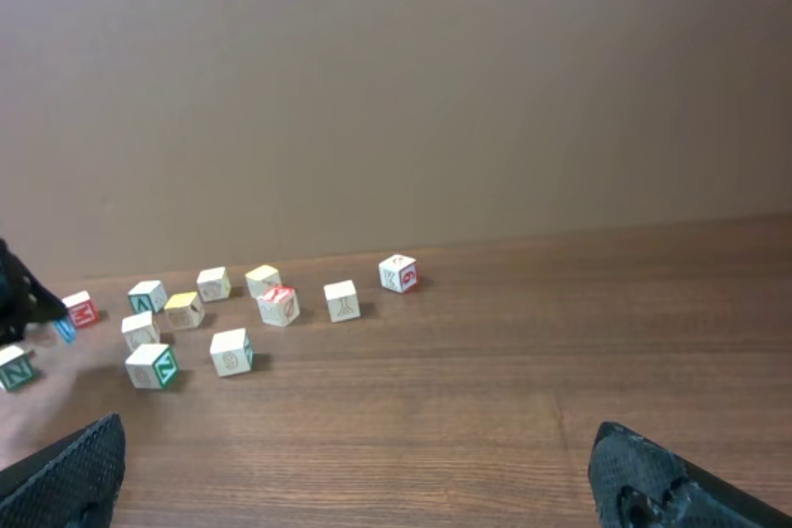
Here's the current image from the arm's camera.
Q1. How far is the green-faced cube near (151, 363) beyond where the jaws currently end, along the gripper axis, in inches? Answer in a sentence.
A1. The fingertips would come level with the green-faced cube near (151, 363) after a forward move of 11 in.

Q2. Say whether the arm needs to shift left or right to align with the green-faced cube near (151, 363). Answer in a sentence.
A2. Horizontally, the green-faced cube near (151, 363) is offset from the gripper to the left.

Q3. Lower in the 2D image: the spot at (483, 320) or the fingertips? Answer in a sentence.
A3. In the 2D image, the fingertips appear lower than the spot at (483, 320).

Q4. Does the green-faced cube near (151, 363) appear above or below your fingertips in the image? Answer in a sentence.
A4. The green-faced cube near (151, 363) appears above the fingertips in the image.

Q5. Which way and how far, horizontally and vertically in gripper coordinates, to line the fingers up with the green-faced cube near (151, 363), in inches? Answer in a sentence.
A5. To center the green-faced cube near (151, 363) on the tool axis, the gripper moves 7 in left and 7 in down.

